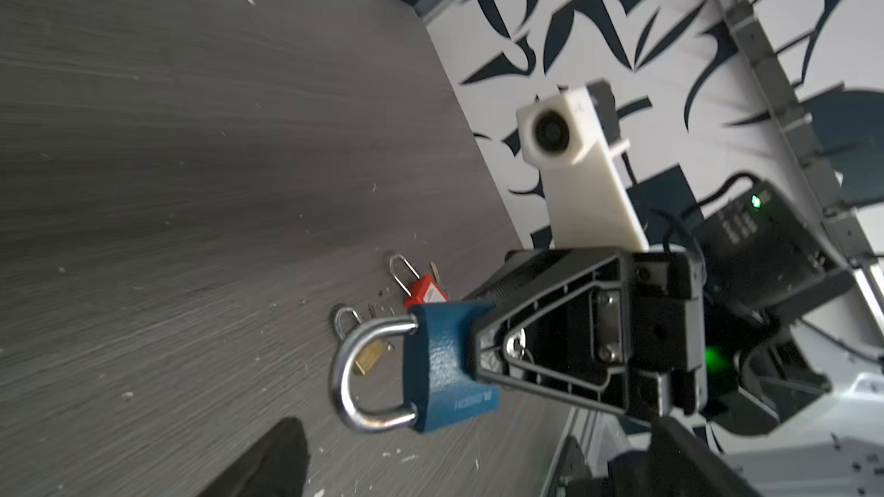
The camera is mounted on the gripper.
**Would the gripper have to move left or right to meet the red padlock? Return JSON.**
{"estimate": "left"}

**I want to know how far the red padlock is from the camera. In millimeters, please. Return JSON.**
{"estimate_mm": 410}

